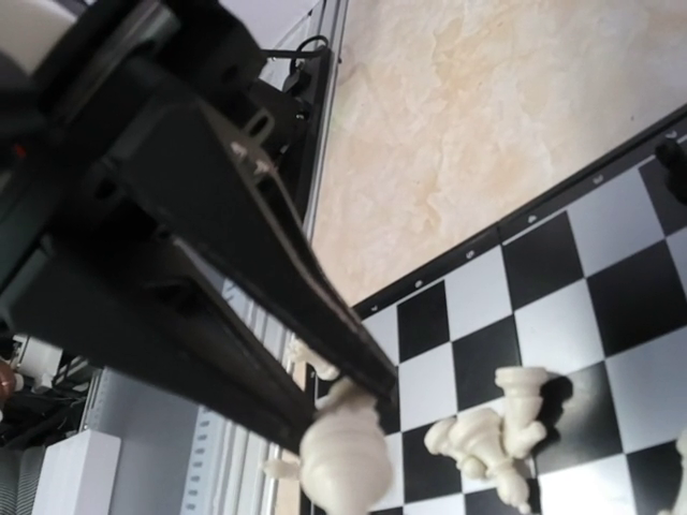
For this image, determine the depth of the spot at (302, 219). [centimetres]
The camera is 41.3cm from the spot at (302, 219).
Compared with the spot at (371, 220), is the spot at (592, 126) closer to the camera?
Yes.
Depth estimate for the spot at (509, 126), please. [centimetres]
Somewhere near 26.9cm.
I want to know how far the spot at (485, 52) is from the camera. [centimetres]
Estimated at 30.8cm.
